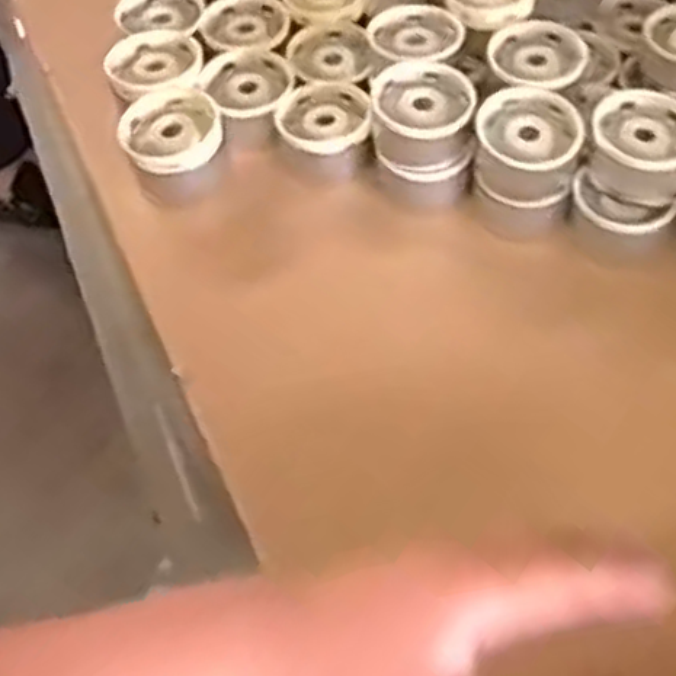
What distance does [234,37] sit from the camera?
73.0cm

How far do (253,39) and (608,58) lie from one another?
0.275 meters

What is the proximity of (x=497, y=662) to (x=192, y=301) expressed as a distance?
277 mm

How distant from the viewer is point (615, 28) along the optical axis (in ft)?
2.383

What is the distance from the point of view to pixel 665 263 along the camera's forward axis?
0.606 meters

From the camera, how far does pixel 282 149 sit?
26.17 inches

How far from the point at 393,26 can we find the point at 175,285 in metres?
0.240

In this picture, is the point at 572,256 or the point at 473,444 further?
the point at 572,256

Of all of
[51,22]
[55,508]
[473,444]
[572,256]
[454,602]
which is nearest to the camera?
[454,602]

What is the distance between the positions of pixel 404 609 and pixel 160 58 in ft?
1.552

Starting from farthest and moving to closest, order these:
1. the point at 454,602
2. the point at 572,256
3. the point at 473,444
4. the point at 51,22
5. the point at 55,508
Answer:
the point at 55,508
the point at 51,22
the point at 572,256
the point at 473,444
the point at 454,602

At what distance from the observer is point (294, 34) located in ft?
2.374

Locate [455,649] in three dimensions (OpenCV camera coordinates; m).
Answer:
(0.045, 0.113, 0.383)

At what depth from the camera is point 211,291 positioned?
2.053 ft

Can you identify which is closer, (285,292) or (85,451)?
(285,292)

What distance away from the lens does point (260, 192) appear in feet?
2.142

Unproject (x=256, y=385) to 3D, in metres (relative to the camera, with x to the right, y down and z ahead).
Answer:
(-0.047, 0.026, 0.601)

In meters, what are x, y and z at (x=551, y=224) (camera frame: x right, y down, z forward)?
(0.144, -0.076, 0.638)

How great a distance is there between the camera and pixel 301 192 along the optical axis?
0.655 m

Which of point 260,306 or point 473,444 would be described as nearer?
point 473,444

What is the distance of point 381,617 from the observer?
392mm

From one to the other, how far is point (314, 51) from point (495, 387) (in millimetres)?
300

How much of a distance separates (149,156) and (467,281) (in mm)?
228
